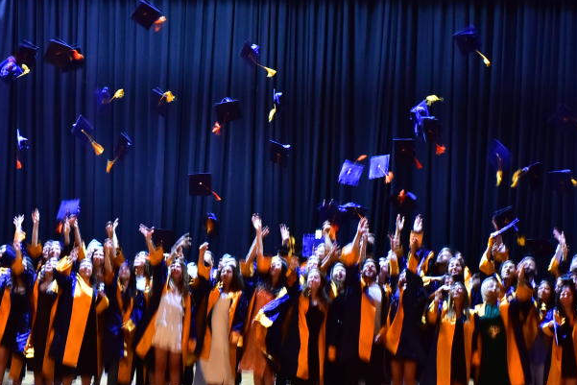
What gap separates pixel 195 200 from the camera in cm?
1323

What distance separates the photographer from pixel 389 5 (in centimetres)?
1309

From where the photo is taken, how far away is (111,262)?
956cm

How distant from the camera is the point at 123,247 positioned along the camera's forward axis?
1355 cm

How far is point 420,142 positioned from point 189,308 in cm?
442

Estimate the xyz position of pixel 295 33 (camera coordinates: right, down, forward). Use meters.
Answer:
(0.07, -1.73, 13.26)

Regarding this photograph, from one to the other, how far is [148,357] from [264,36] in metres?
4.85

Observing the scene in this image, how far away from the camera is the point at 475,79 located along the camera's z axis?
12886 millimetres

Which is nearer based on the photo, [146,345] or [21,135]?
[146,345]

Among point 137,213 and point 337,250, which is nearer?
point 337,250

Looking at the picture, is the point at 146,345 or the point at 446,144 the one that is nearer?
the point at 146,345

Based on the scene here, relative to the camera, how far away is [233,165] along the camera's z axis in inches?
522

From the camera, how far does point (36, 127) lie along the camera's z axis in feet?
44.5

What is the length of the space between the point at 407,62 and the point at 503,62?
0.99 meters

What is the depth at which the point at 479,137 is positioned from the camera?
42.0 feet

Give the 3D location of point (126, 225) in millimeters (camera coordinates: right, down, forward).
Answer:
(-1789, 361, 13426)

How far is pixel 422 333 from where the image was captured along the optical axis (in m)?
9.08

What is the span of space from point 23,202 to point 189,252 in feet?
6.51

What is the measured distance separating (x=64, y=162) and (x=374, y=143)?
3.43 metres

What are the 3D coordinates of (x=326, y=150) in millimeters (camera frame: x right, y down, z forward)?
(407, -451, 13107)

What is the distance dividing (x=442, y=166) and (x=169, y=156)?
294 cm
